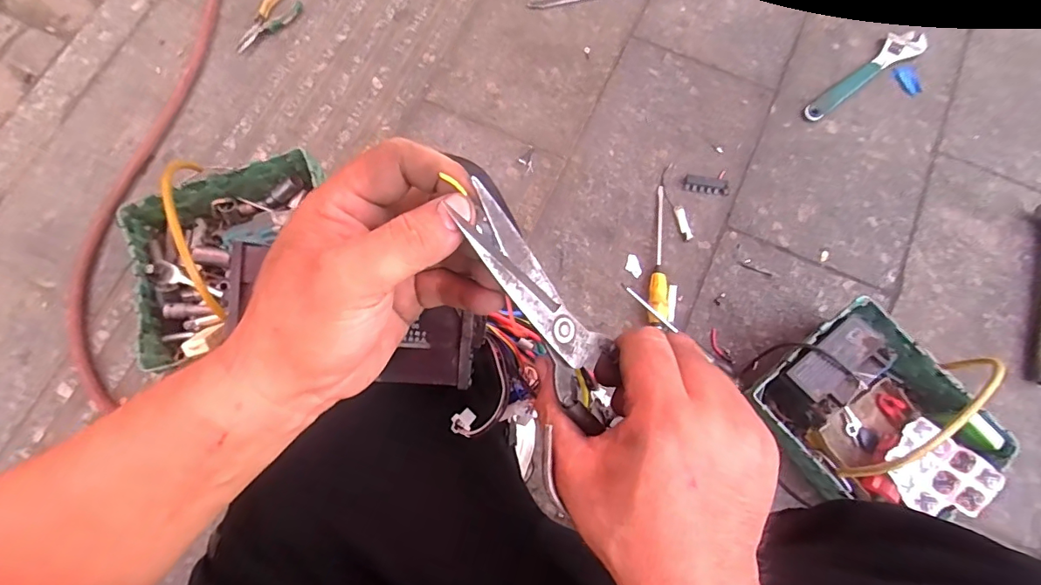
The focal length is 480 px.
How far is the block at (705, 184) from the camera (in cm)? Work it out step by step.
Opposite edges: (682, 182), (729, 188)
True size across the view ≈ 8.5 cm
Size in pixels = √((729 - 682)² + (188 - 182)²) = 47 px
Distance from the camera = focal length × true size / size in pixels = 480 × 8.5 / 47 = 86.8 cm
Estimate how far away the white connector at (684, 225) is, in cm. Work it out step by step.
Opposite edges: (676, 205), (688, 241)
True size across the view ≈ 6.5 cm
Size in pixels = √((688 - 676)² + (241 - 205)²) = 38 px
Distance from the camera = focal length × true size / size in pixels = 480 × 6.5 / 38 = 82.1 cm
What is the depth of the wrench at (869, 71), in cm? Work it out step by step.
Opposite edges: (802, 112), (924, 33)
True size across the view ≈ 27.5 cm
Size in pixels = √((924 - 802)² + (112 - 33)²) = 145 px
Distance from the camera = focal length × true size / size in pixels = 480 × 27.5 / 145 = 91.0 cm
